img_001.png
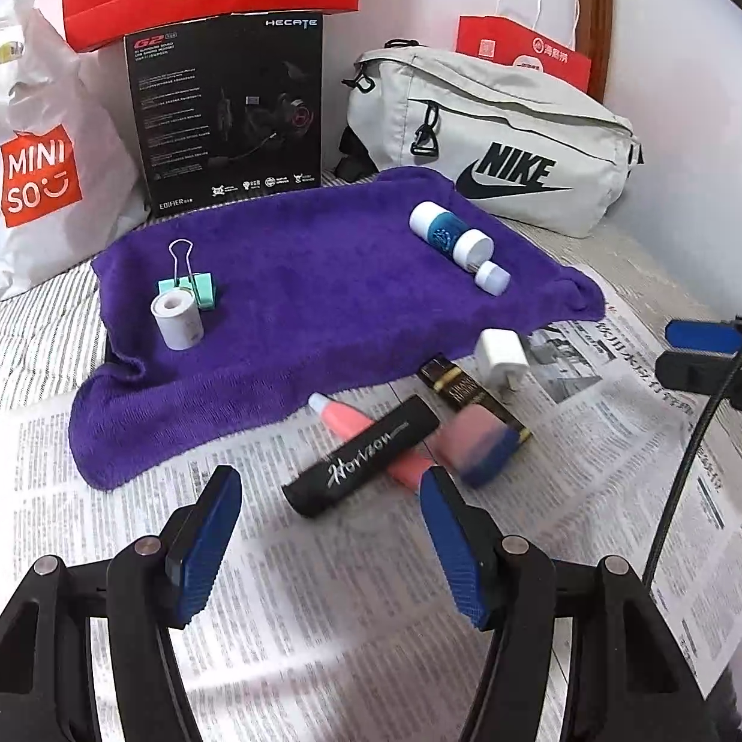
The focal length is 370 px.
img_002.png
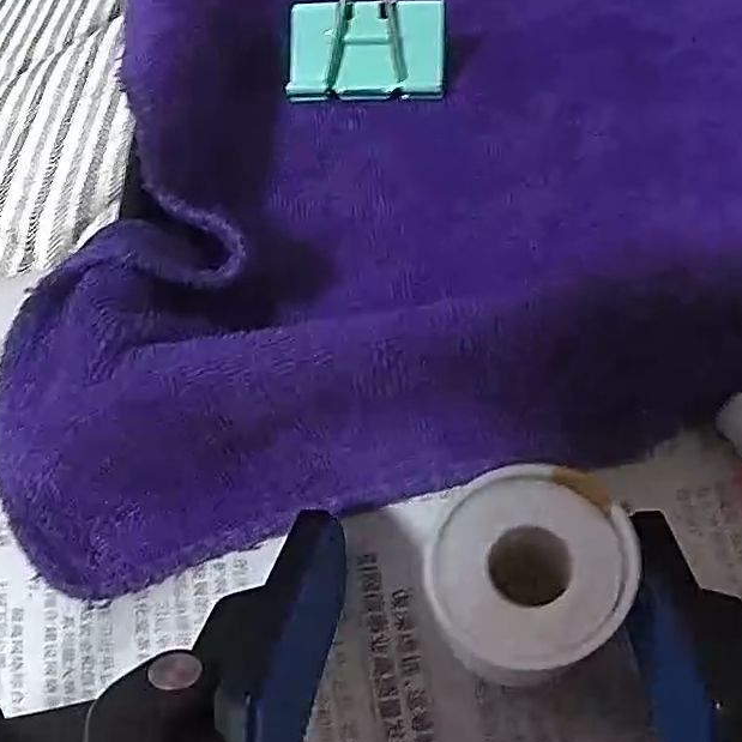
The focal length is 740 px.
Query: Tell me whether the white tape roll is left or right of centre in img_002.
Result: Right.
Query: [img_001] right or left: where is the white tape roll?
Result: Left.
